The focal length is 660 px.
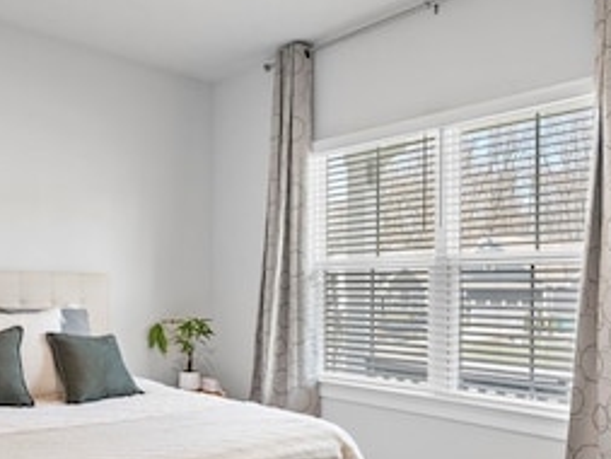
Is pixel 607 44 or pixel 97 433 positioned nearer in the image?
pixel 97 433

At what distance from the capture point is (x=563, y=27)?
3208 mm

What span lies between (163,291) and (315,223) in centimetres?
117

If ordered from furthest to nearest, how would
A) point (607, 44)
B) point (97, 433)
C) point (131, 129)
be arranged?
point (131, 129)
point (607, 44)
point (97, 433)

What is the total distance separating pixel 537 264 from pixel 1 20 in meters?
3.17

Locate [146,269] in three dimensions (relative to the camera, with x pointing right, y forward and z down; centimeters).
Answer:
(-110, 437, 28)

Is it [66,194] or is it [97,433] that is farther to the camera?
[66,194]

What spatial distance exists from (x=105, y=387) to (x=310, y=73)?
2299 millimetres

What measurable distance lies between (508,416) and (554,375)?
0.94 feet

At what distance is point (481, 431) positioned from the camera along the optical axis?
3.31m

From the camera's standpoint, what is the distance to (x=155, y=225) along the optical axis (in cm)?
446

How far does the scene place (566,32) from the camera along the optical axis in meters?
3.20

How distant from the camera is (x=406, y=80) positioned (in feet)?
12.4

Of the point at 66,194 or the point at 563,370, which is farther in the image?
the point at 66,194

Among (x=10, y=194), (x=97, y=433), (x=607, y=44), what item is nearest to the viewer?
(x=97, y=433)

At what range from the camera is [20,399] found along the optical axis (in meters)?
2.70

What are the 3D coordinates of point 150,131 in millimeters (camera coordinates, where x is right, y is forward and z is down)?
(-1081, 4471, -660)

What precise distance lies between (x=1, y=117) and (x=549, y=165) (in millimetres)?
2931

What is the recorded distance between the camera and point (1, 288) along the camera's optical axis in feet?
11.3

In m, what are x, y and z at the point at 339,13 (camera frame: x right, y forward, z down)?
(0.16, 3.80, -1.18)

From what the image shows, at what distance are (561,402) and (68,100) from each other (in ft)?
10.5

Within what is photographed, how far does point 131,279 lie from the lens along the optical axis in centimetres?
428

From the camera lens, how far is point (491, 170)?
11.4ft
